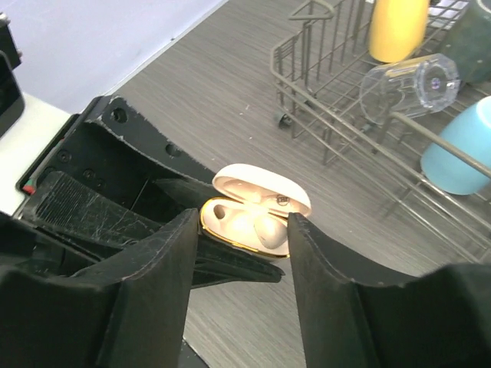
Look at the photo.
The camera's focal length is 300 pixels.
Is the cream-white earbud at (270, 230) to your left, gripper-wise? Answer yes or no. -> no
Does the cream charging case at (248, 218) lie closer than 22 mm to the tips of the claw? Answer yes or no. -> yes
